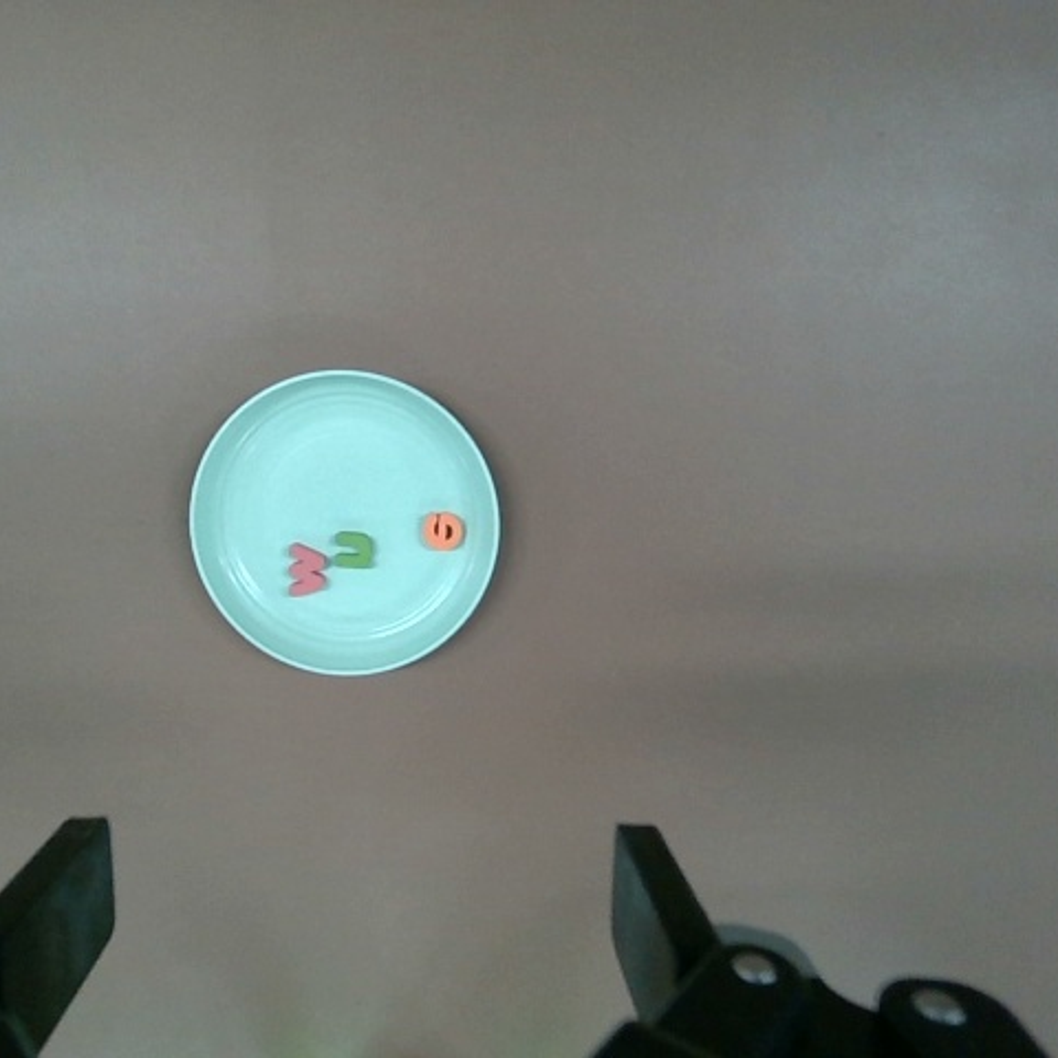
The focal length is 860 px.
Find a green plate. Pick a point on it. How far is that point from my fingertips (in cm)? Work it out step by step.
Where the fingertips would meet: pixel (370, 843), depth ≈ 16.4 cm
Green plate: pixel (342, 439), depth ≈ 55.4 cm
Forward = object depth − fingertip depth = 55.4 − 16.4 = 39.0 cm
Right of the fingertips ≈ -4.3 cm
Down from the fingertips ≈ -12.0 cm
Total distance = √(forward² + right² + down²) = √(39.0² + (-4.3)² + (-12.0)²) = 41.0 cm
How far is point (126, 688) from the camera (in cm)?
60.2
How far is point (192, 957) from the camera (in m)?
0.640
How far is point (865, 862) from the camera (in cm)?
60.1
